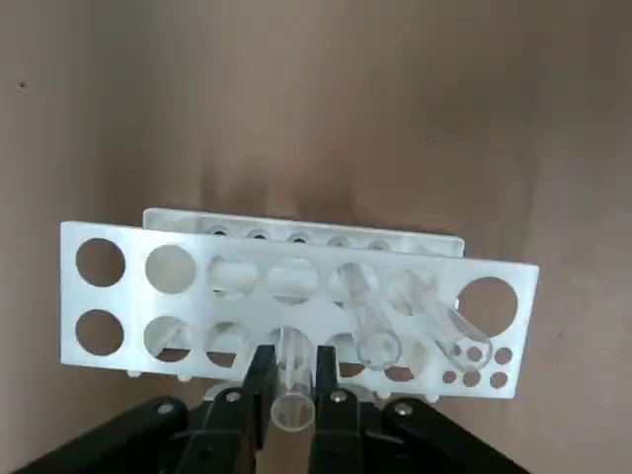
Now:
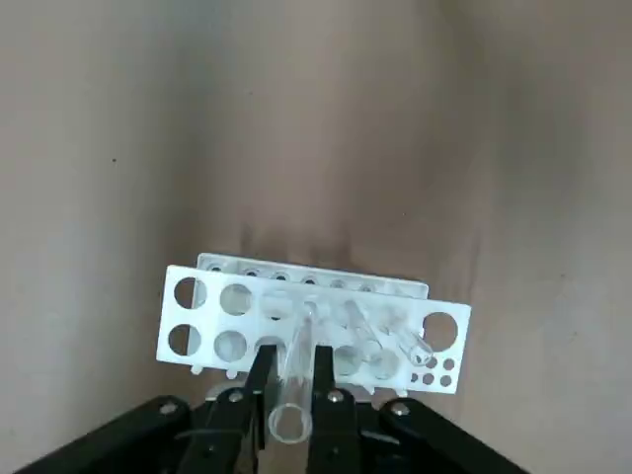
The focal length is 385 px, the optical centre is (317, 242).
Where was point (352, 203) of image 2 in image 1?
[352, 132]
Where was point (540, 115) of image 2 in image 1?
out of view
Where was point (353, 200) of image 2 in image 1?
[353, 127]
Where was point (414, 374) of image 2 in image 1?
[450, 372]
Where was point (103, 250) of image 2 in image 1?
[19, 212]
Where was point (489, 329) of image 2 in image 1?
[546, 298]
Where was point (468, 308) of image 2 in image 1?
[534, 270]
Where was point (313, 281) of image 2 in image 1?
[303, 240]
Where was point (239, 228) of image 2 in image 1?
[198, 174]
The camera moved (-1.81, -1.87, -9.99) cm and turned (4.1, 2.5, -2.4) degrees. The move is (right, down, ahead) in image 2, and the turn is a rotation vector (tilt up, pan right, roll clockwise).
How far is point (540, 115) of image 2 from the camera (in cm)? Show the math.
Match in image 1: out of view, so can't triangulate
Depth by eye ≈ 37.2 cm
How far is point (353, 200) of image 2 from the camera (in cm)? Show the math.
Match in image 1: (353, 127)
Lens distortion: small
Corrected for the turn = (353, 127) rotated by (-4.1, -2.5, 2.4) degrees = (340, 158)
Disparity in y = 158 - 200 = -42 px
Pixels from centre = 158 - 242 = -84 px
Depth = (focal length * move down - pixels from centre * move ahead) / disparity = (385 * (-1.87) - (-84) * (-9.99)) / (-42) = (-719.95 - 839.16) / (-42) = -1559.11 / (-42) = 37.1 cm
